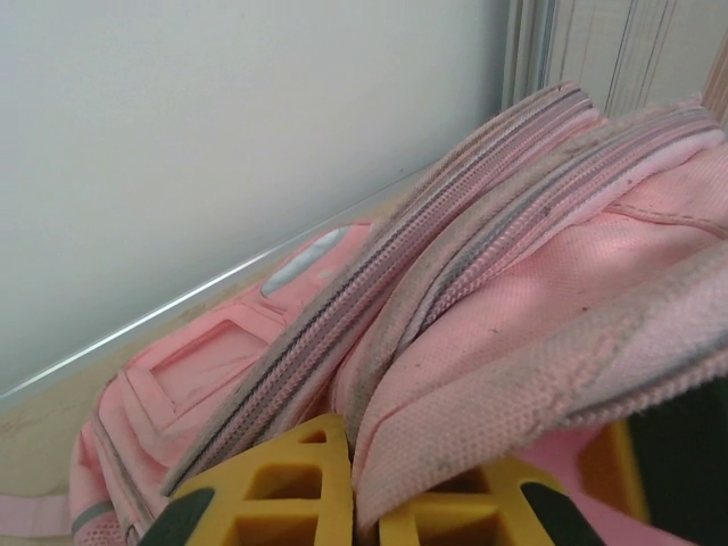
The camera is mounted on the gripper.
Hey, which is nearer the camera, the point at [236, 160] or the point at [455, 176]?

The point at [455, 176].

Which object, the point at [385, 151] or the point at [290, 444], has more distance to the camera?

The point at [385, 151].

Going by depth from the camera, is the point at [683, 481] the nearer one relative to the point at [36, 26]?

Yep.

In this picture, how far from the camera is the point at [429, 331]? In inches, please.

3.1 in.

